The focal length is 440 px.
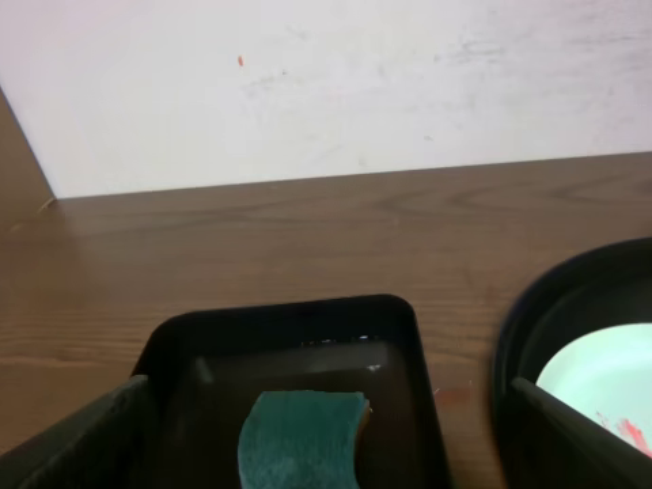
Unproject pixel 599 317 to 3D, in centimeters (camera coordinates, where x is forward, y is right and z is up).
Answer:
(32.1, 20.2, -5.4)

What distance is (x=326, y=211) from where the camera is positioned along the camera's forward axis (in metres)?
0.53

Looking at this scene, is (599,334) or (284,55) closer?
(599,334)

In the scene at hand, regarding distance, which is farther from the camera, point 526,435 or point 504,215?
point 504,215

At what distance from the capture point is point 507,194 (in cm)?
50.6

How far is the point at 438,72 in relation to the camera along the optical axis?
20.71 inches

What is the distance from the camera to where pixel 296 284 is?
41.7cm

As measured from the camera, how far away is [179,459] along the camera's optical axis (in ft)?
0.90

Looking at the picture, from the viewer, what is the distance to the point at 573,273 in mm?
354

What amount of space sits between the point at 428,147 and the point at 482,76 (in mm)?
106

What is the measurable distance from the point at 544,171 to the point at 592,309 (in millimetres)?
264

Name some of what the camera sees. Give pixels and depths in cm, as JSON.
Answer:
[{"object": "sponge", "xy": [303, 438], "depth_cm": 24.0}]

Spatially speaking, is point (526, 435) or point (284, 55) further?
point (284, 55)

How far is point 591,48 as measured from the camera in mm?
496

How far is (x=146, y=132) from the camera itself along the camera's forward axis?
0.61m

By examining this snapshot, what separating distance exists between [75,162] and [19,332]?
0.33 metres

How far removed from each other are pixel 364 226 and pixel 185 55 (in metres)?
0.31

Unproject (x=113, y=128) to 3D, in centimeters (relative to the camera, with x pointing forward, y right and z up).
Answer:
(61.7, -29.8, 16.3)
